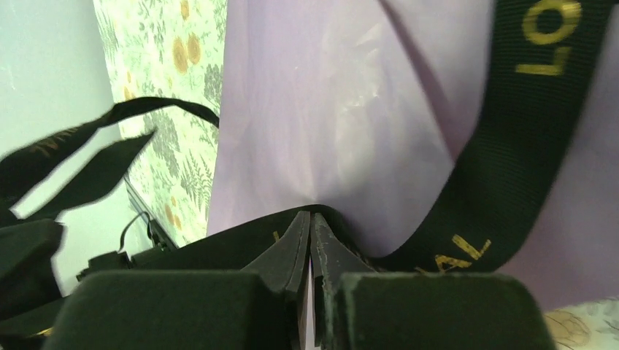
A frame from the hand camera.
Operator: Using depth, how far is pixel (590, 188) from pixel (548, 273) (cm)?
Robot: 3.2
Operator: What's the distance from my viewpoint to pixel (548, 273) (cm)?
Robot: 10.7
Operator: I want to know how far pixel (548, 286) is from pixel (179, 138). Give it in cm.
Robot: 41.3
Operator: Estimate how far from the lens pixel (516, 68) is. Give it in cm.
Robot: 9.6
